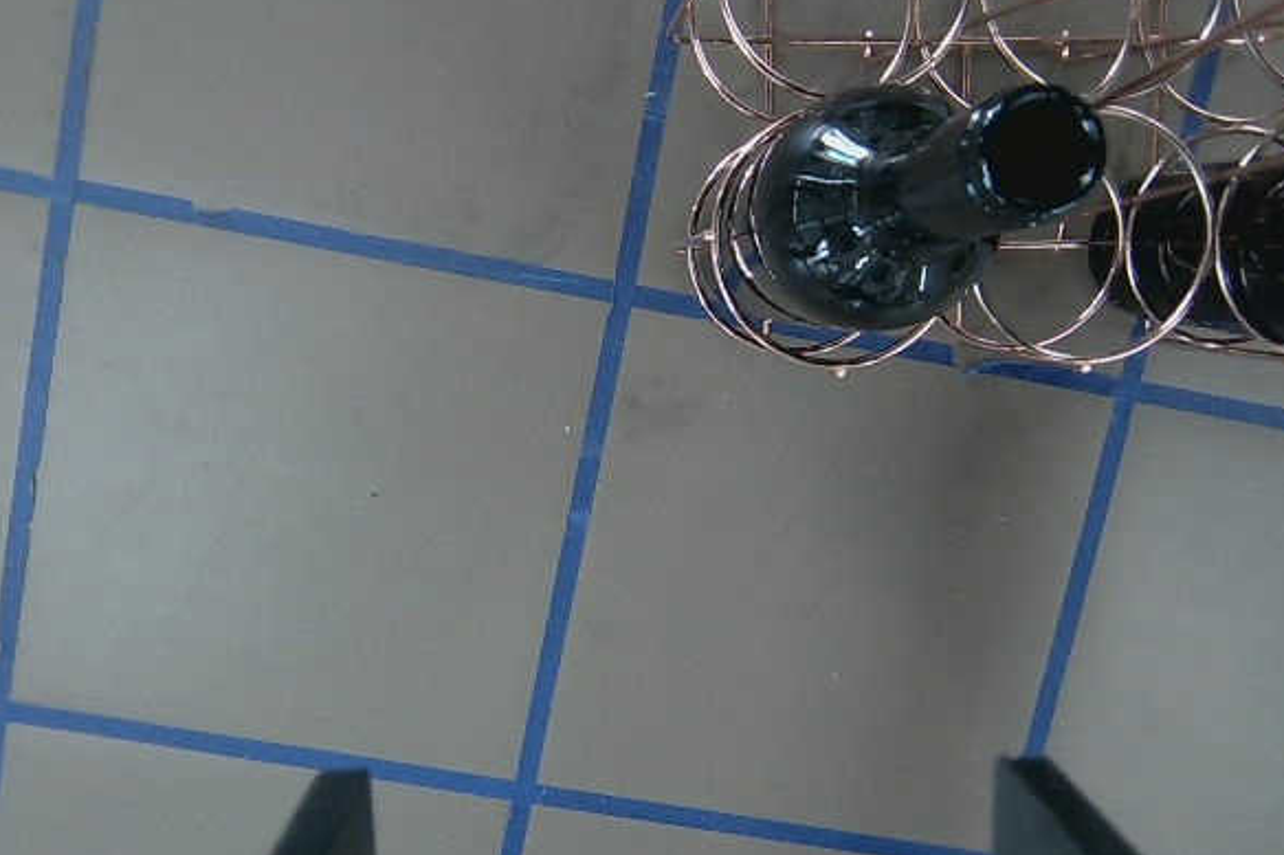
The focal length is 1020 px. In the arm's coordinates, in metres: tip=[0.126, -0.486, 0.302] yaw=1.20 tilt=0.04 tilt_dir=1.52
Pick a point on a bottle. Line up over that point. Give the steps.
Bottle: at (887, 194)
Going straight down, the gripper lands at: (603, 483)
Error right in the image ≈ 0.066 m
Error up in the image ≈ 0.105 m
Image right, in the arm's axes = (cos(yaw), sin(yaw)) = (cos(1.20), sin(1.20)) = (0.362, 0.932)
Image up, in the arm's axes = (-sin(yaw), cos(yaw)) = (-0.932, 0.362)
Move = error right × image right + error up × image up = 0.066 × (0.362, 0.932) + 0.105 × (-0.932, 0.362) = (-0.074, 0.100) m
Goal = tip + move = (0.126, -0.486) + (-0.074, 0.100) = (0.052, -0.386) m
Distance to move = √((-0.074)² + 0.100²) = 0.124 m
Lined up before moving (within 0.02 m)? 0.124 ≥ 0.02, so no
